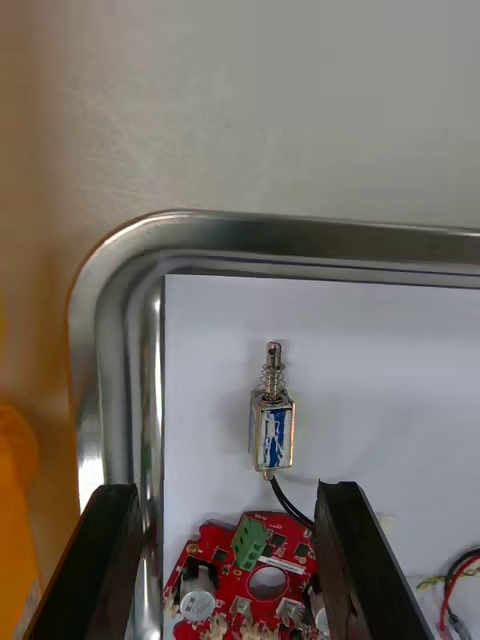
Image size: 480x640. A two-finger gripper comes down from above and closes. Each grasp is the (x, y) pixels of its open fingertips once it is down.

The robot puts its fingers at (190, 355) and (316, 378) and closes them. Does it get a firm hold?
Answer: No

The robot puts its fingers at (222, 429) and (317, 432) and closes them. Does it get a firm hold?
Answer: Yes

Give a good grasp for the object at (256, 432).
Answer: [[225, 400], [317, 401]]

